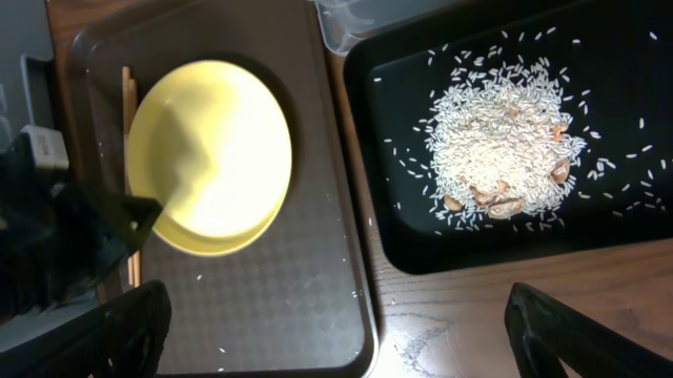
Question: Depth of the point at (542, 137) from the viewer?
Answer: 26.4cm.

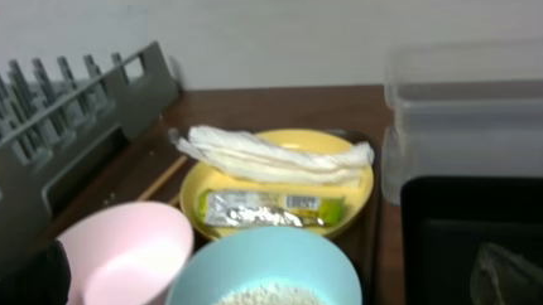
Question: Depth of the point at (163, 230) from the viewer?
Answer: 34.8cm.

